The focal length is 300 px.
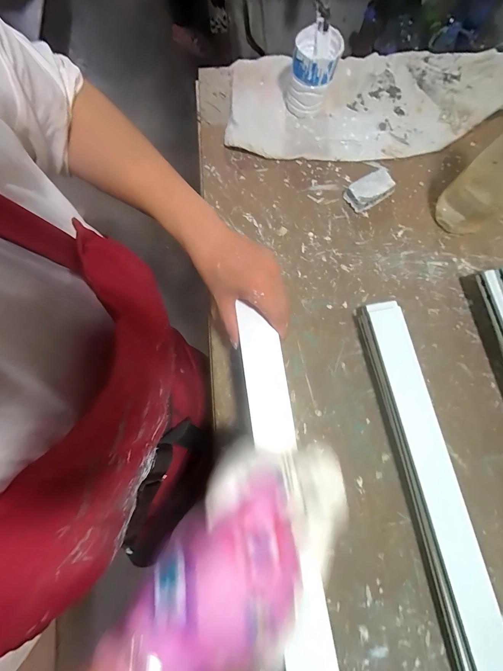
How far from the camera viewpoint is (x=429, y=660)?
12.89 inches

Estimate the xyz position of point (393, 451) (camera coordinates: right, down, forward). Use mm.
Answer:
(176, 144, 373)

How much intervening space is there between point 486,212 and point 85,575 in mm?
534

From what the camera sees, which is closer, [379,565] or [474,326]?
[379,565]

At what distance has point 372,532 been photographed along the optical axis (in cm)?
35.3

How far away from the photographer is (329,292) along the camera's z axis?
1.371ft

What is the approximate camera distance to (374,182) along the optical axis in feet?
1.429

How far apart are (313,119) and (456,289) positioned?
0.346m

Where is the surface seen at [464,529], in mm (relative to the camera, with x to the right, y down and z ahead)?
(222, 202, 312)

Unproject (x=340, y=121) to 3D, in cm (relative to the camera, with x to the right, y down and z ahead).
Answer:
(14.3, -34.4, 48.2)

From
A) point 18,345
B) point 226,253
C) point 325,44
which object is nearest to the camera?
point 18,345

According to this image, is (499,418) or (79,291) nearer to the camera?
(79,291)

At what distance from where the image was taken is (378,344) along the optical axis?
35.6cm

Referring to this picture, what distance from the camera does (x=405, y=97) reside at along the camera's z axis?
489 millimetres

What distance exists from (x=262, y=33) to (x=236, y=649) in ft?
5.427

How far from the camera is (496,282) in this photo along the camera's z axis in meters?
0.367

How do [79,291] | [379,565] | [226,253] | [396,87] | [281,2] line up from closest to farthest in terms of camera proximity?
[79,291]
[226,253]
[379,565]
[396,87]
[281,2]

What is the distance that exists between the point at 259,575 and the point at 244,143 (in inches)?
20.09

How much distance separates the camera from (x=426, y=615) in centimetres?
33.5

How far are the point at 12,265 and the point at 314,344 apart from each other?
0.326 m

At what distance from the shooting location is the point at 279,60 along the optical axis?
52.8 centimetres

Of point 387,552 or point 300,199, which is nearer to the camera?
point 387,552

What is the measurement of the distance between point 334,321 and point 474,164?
25.6 cm
